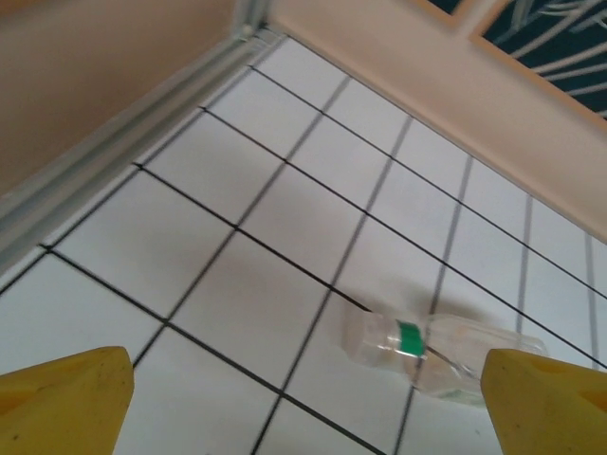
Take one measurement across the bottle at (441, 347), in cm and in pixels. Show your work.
Real size ≈ 7.0 cm
Edges: (430, 395), (450, 315)
Size in the image = √((450 - 430)² + (395 - 315)²) = 82 px
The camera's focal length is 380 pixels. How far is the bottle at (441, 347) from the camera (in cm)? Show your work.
Distance = focal length × real size / size in the image = 380 × 7.0 / 82 = 32.4 cm
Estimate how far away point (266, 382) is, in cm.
27.7
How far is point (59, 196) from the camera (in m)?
0.288
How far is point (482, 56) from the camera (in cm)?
46.1
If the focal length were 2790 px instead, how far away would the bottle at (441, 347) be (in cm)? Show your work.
Distance = focal length × real size / size in the image = 2790 × 7.0 / 82 = 238.2 cm
